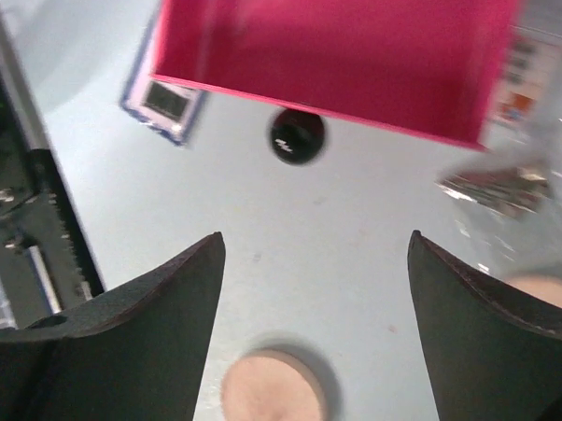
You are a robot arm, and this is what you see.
gap between jaw tips and the tan round disc at x=270, y=384, in m?
Answer:
Approx. 0.206 metres
